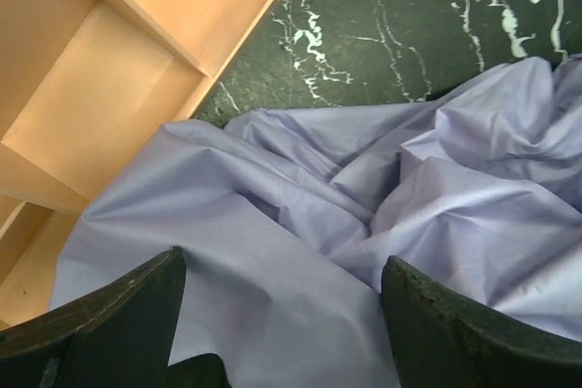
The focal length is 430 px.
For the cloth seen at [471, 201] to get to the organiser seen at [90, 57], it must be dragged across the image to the left.
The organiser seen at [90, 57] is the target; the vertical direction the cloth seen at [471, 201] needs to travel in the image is up.
